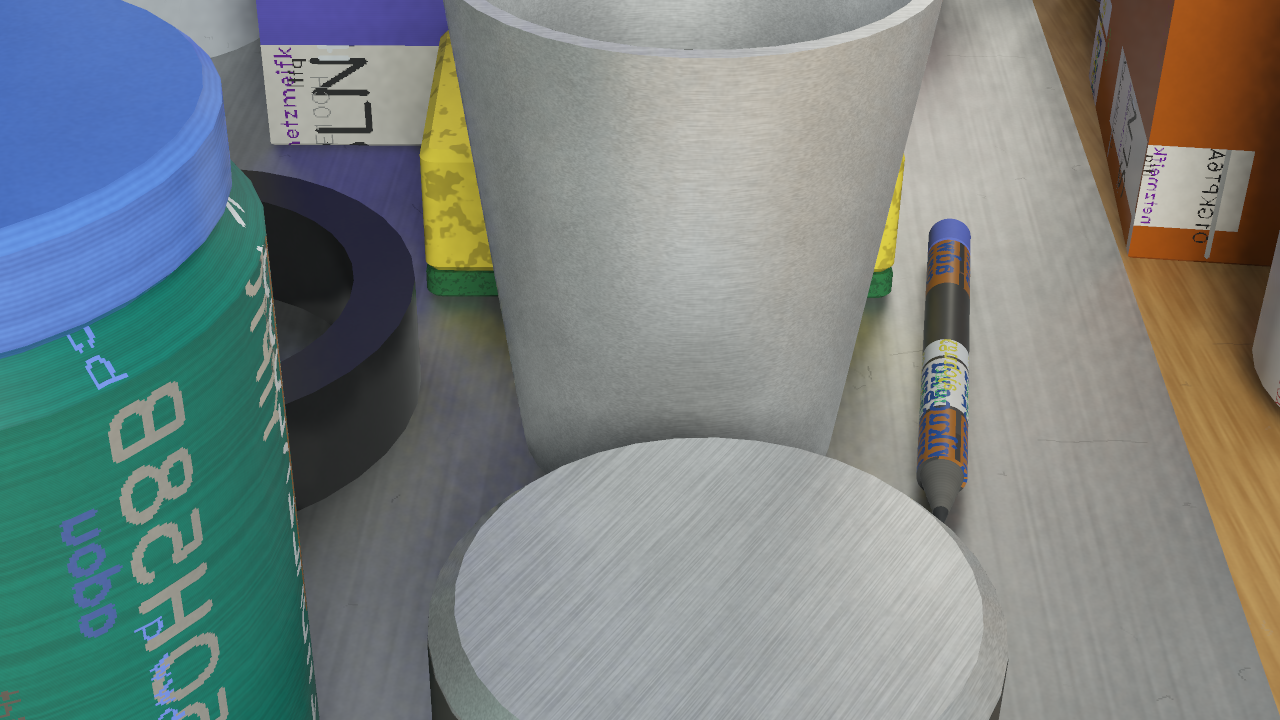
**Relative to the camera, is the pen at pixel (945, 367) farther off than the spot at pixel (6, 77)? Reply YES or NO.**
YES

**Please tell me whether the spot at pixel (1213, 90) or the spot at pixel (1085, 612) is farther from the camera.**
the spot at pixel (1213, 90)

**For this image, determine the depth of the spot at pixel (658, 153).**
~0.291m

**Guess how far the spot at pixel (382, 403) is from the lens.**
~0.354m

**Find the depth of the spot at pixel (680, 327).**
~0.314m

